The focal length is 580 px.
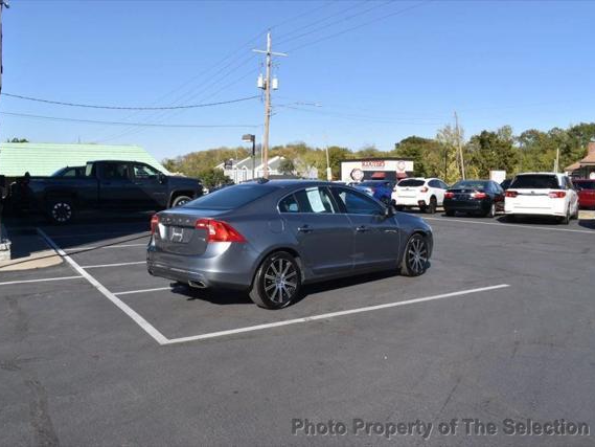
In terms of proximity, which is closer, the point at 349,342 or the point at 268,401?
the point at 268,401

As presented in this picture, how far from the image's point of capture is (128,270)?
386 inches

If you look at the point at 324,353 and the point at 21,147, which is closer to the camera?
the point at 324,353

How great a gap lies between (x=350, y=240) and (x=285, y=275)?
124cm

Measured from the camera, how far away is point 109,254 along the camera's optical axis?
461 inches

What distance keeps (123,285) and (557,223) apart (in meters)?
16.7

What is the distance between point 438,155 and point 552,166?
1862 cm

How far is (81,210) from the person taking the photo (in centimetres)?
1832

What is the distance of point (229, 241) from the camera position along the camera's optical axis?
6516 millimetres

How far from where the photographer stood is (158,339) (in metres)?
5.73

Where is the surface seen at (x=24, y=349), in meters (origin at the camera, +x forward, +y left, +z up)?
(5.40, 2.56, -1.18)

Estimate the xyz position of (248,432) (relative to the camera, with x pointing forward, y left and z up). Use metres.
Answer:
(3.74, 0.32, -1.35)

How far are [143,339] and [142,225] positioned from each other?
43.5 ft

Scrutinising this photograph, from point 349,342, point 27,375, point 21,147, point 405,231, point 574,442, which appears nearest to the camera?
point 574,442

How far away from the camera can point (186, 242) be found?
6.73m

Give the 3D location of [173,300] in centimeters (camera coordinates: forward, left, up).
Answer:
(739, 159, -99)

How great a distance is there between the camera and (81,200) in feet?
59.6

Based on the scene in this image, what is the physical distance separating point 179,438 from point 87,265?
7356 millimetres

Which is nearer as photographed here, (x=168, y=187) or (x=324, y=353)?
(x=324, y=353)

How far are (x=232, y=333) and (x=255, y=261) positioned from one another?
39.7 inches

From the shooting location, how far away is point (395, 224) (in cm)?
870

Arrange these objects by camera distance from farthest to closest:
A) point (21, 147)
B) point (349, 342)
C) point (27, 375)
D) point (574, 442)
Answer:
1. point (21, 147)
2. point (349, 342)
3. point (27, 375)
4. point (574, 442)

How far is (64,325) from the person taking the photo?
6243 millimetres
